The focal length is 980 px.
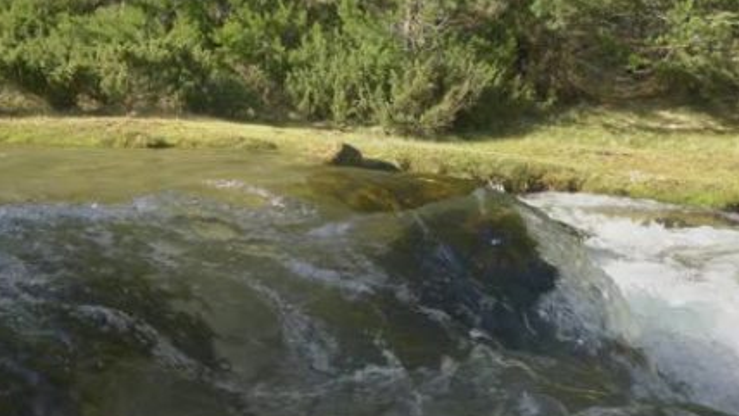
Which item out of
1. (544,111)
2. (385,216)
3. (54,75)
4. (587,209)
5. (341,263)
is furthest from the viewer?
(544,111)

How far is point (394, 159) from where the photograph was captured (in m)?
13.4

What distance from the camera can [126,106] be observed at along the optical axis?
16667 millimetres

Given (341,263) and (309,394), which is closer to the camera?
(309,394)

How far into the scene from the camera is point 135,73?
16.6 metres

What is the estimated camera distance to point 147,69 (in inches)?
659

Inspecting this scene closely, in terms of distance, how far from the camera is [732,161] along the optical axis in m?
16.2

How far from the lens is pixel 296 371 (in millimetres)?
5455

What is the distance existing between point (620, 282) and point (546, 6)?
935 centimetres

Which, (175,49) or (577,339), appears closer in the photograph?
(577,339)

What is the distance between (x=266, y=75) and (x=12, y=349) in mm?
14161

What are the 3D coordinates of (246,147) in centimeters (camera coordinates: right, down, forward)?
(-167, -82, 1334)

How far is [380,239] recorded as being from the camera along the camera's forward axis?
7688 mm

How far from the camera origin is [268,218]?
822 cm

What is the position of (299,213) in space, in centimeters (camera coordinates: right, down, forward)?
(-60, 5, 840)

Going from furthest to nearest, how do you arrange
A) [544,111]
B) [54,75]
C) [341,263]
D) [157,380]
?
[544,111] > [54,75] > [341,263] > [157,380]

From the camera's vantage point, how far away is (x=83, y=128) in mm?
14150

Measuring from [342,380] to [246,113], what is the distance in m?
12.8

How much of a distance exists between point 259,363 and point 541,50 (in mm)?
15450

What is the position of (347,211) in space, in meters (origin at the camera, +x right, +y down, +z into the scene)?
(-0.19, 0.03, 8.57)

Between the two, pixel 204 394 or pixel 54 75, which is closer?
pixel 204 394

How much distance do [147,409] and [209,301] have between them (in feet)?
5.14

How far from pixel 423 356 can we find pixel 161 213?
3052 millimetres
